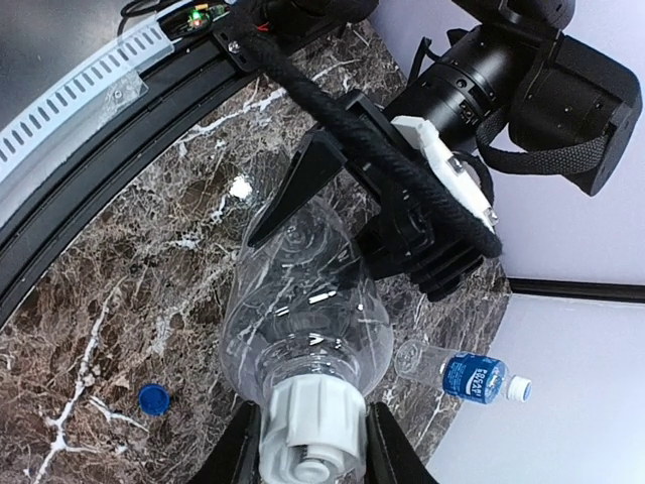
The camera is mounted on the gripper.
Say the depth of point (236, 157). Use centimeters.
35.3 cm
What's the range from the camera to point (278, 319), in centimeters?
12.9 cm
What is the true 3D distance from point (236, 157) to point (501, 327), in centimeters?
72.3 cm
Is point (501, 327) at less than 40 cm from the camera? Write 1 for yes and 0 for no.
0
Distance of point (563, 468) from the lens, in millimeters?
412 mm
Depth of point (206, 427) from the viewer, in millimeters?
331 mm
